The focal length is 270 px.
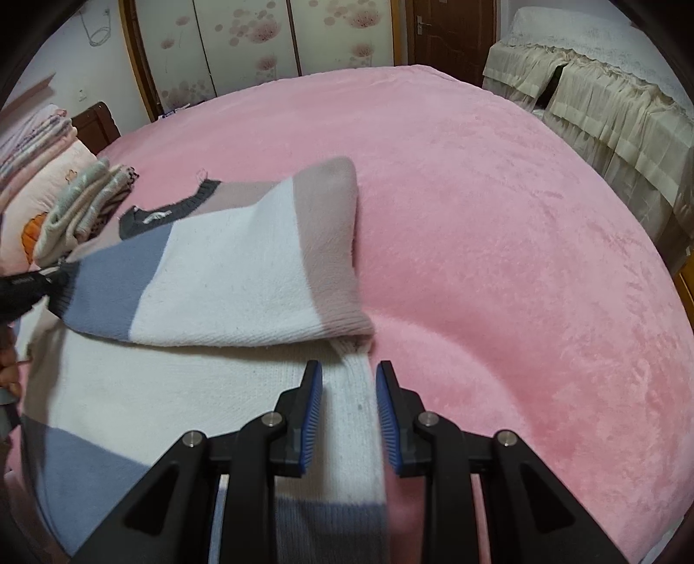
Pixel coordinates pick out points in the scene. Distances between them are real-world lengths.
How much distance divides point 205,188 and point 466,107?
46.4cm

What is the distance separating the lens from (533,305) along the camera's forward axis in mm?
139

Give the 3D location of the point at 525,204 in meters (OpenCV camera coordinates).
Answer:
(0.161, -0.086, 0.190)

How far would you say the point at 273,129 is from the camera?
361 millimetres

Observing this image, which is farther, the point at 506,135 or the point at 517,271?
the point at 506,135

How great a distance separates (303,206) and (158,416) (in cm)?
16.5

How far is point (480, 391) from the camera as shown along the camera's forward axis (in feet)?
0.39

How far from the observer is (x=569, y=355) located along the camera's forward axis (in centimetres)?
11.7

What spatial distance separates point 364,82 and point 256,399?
853 mm

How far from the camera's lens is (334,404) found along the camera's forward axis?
117 mm

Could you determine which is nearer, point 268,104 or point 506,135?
point 506,135

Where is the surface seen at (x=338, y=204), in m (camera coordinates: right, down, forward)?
(-0.006, -0.064, 0.171)

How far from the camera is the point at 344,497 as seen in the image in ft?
0.30

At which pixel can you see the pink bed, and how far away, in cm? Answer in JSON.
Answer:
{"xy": [499, 217], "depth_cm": 18.3}

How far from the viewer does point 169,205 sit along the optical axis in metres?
0.25

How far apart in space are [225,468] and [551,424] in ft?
0.50

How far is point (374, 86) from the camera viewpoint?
1.758 ft

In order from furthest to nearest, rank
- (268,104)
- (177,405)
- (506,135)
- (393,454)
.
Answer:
(268,104)
(506,135)
(177,405)
(393,454)

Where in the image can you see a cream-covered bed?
[607, 100]
